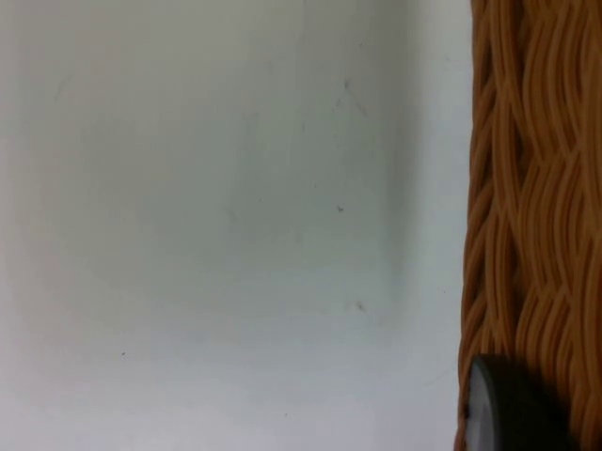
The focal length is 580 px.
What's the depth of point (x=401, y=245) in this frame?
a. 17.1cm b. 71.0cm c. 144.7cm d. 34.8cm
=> d.
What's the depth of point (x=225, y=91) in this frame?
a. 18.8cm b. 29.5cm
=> b.
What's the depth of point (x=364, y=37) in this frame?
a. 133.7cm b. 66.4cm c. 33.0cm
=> c.
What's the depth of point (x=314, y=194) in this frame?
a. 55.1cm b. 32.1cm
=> b.
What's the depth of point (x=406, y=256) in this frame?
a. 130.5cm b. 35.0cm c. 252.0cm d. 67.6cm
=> b.
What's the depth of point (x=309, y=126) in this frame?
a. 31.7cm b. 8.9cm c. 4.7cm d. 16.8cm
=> a.
